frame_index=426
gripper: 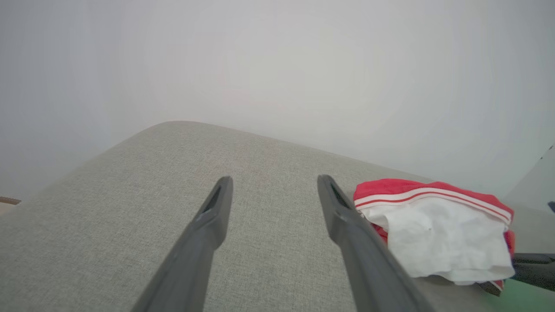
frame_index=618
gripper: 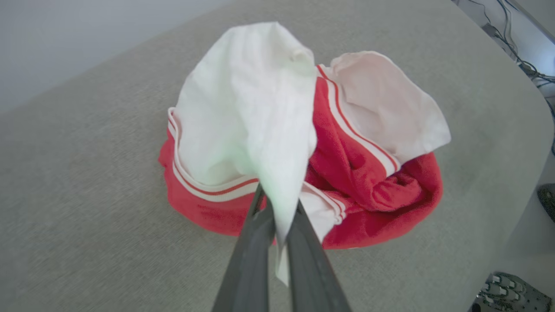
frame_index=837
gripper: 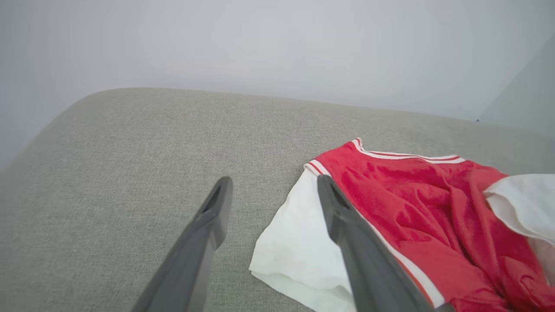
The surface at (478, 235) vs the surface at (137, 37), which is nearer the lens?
That would be the surface at (478, 235).

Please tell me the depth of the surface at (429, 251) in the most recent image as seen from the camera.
Maybe 183 mm.

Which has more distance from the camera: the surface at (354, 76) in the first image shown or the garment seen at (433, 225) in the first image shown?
The surface at (354, 76) in the first image shown, by depth.

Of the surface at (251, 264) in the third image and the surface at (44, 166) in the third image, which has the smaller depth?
The closer one is the surface at (251, 264) in the third image.

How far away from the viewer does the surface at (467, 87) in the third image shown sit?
Its depth is about 585 mm.

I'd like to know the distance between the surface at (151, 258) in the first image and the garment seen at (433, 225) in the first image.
Close to 288 mm.

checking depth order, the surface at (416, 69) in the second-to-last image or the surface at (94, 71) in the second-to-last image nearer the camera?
Closer: the surface at (94, 71) in the second-to-last image

